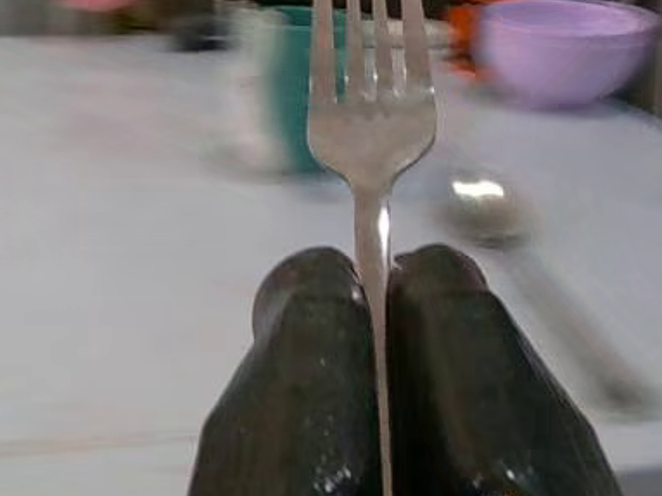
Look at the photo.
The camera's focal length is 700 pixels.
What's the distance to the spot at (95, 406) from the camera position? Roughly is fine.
approximately 24 cm

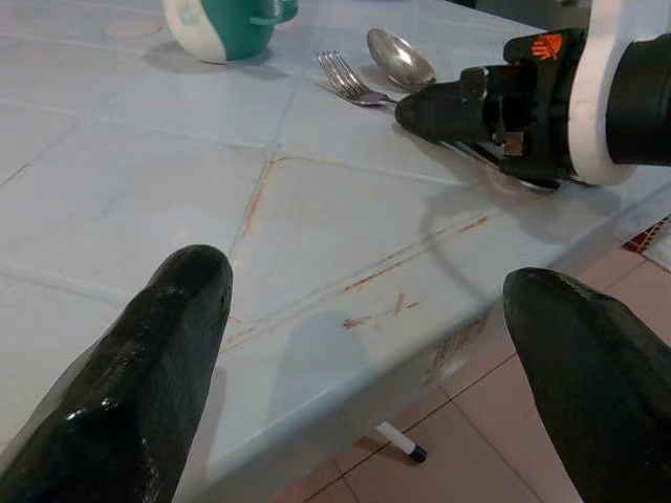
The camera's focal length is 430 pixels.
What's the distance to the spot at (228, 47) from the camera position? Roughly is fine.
approximately 29 cm

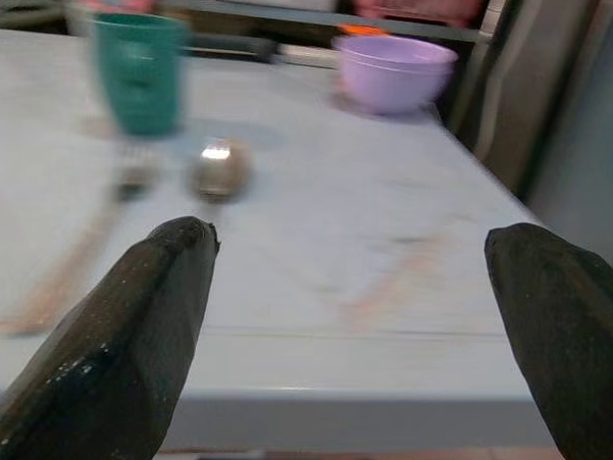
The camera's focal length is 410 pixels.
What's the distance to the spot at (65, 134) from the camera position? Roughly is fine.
approximately 39 cm

